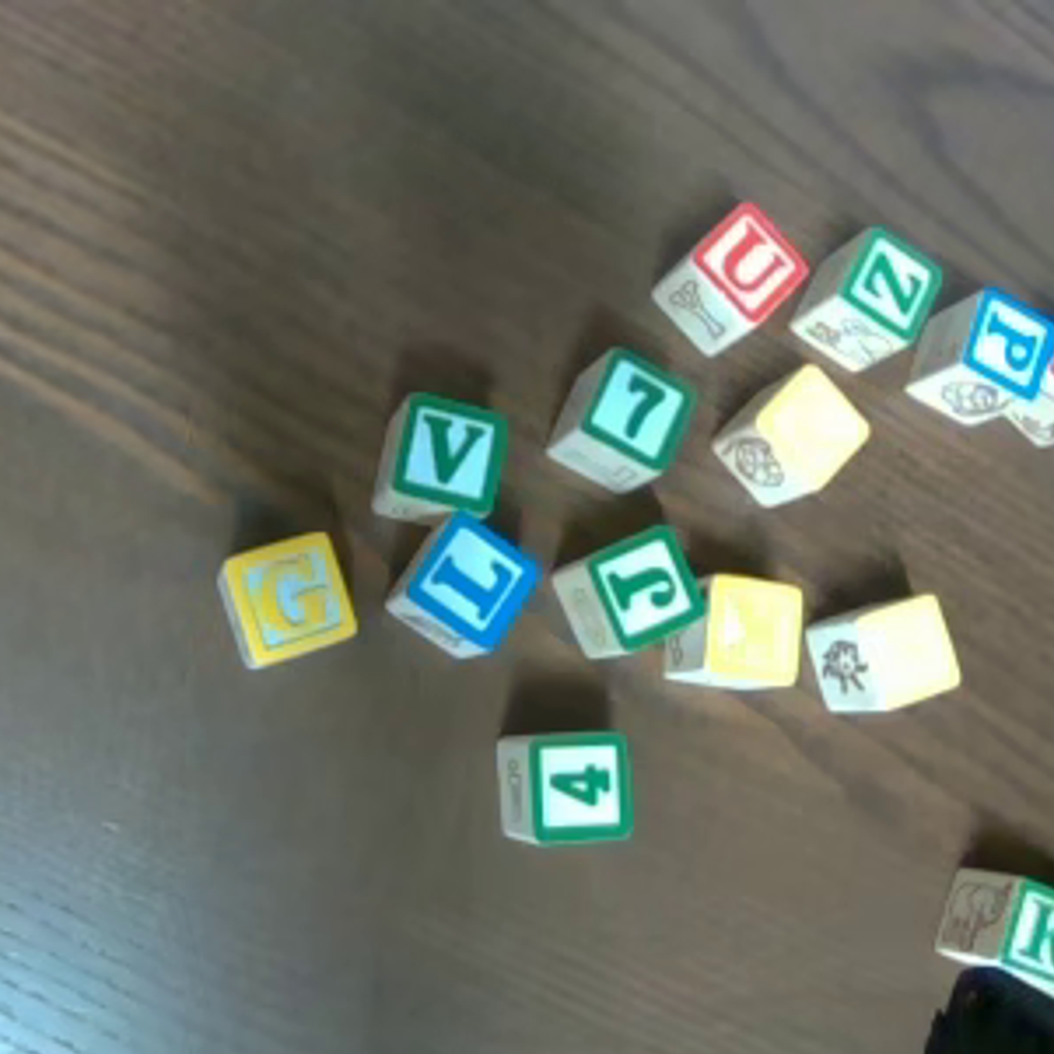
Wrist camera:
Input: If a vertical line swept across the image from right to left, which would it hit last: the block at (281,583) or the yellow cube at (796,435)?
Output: the block
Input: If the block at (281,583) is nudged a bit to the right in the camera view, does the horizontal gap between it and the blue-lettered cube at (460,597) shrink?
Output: yes
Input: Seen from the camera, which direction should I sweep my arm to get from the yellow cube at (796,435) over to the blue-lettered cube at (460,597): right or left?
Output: left
